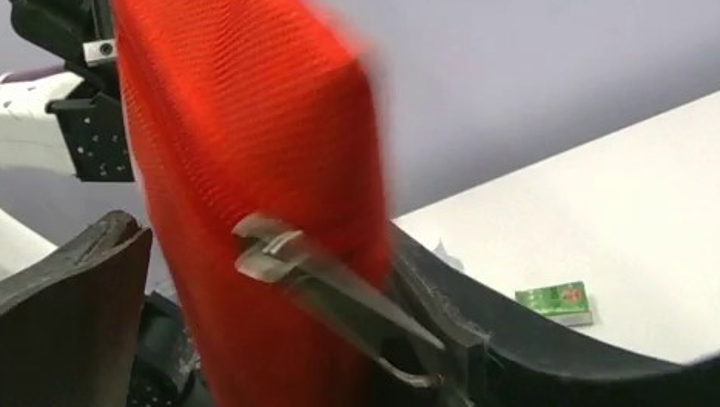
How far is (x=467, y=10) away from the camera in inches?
29.77

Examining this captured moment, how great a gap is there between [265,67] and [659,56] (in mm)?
839

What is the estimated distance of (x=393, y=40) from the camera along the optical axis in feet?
2.502

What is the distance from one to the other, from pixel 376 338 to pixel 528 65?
2.497ft

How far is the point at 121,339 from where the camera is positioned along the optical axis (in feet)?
0.421

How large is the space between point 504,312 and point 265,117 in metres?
0.042

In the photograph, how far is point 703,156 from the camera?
716 millimetres

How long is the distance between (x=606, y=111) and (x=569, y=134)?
5.0cm

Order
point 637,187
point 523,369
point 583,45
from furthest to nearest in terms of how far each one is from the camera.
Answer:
1. point 583,45
2. point 637,187
3. point 523,369

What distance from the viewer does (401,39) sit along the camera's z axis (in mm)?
763

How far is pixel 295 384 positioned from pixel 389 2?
688 mm

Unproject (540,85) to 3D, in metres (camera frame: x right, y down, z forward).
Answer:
(0.209, -0.141, 0.817)

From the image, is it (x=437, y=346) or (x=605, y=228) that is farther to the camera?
(x=605, y=228)

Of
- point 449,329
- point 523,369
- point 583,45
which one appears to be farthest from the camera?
point 583,45

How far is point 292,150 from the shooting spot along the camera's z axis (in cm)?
7.8

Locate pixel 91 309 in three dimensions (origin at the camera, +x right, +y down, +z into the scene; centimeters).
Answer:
(-4.4, 1.8, 10.6)

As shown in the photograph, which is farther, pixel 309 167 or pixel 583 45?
pixel 583 45

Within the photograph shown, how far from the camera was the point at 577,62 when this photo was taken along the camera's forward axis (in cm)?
80.9

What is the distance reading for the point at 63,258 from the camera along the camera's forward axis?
109mm

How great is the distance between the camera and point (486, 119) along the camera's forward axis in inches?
32.70

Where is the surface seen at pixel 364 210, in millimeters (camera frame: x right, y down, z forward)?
(0, 1, 85)

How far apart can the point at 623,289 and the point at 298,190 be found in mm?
584

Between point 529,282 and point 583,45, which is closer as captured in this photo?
point 529,282
